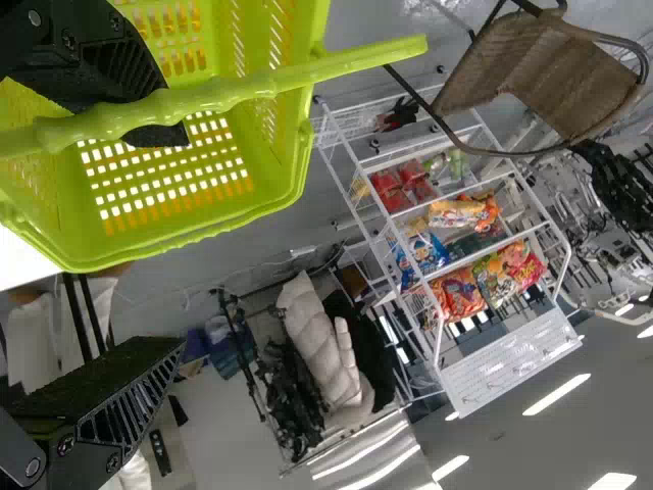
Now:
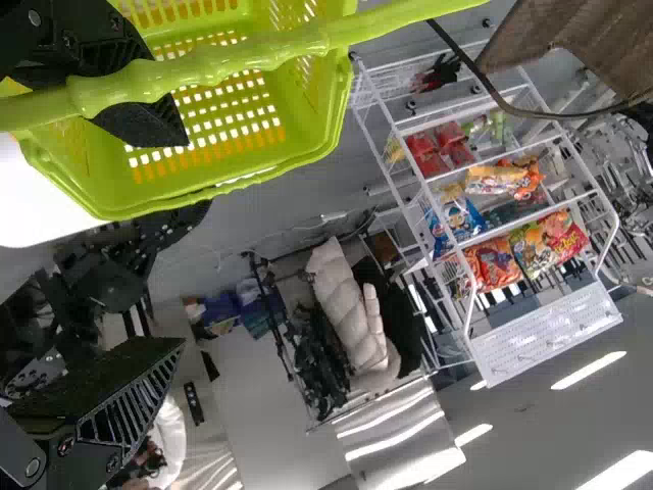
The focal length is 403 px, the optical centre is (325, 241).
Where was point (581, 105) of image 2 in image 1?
[531, 142]
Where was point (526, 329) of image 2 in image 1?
[494, 357]
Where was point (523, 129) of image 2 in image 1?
[480, 165]
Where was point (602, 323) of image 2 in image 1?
[563, 347]
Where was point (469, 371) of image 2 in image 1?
[443, 401]
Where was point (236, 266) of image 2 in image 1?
[204, 304]
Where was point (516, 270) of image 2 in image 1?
[480, 299]
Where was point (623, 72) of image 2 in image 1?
[563, 115]
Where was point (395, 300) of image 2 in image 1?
[366, 333]
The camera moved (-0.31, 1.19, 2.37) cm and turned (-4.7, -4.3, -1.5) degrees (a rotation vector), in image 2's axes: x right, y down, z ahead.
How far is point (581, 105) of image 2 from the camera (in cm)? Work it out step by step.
Same point in image 1: (531, 142)
Lens distortion: small
Corrected for the turn = (531, 142) rotated by (4.7, 4.3, 1.5) degrees = (580, 107)
Disparity in y = 107 − 105 = 2 px, too small to triangulate
Depth by eye ≈ 317.2 cm
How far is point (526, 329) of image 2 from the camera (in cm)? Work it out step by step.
Same point in image 1: (494, 357)
Lens distortion: small
Corrected for the turn = (494, 357) rotated by (4.7, 4.3, 1.5) degrees = (524, 330)
Disparity in x = 524 − 526 = -2 px, too small to triangulate
Depth by eye ≈ 164.3 cm
